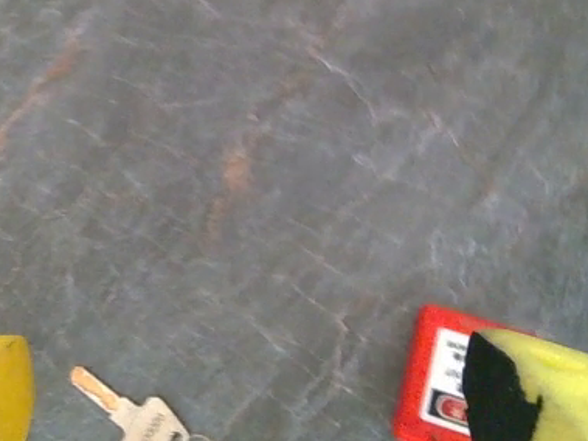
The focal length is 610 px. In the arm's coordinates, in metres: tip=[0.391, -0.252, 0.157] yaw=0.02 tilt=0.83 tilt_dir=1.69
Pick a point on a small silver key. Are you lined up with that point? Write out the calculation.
Small silver key: pixel (145, 430)
Where the gripper would land if lowered vertically: (294, 370)
Gap right in the image ≈ -0.056 m
Gap up in the image ≈ -0.021 m
Image right, in the arm's axes = (cos(yaw), sin(yaw)) = (cos(0.02), sin(0.02)) = (1.000, 0.020)
Image up, in the arm's axes = (-sin(yaw), cos(yaw)) = (-0.020, 1.000)
Move = gap right * image right + gap up * image up = -0.056 * (1.000, 0.020) + (-0.021) * (-0.020, 1.000) = (-0.056, -0.022) m
New position = tip + move = (0.391, -0.252) + (-0.056, -0.022) = (0.335, -0.274) m
Distance to move = sqrt((-0.056)^2 + (-0.022)^2) = 0.060 m
Lined up (within 0.02 m)? 0.060 >= 0.02, so no
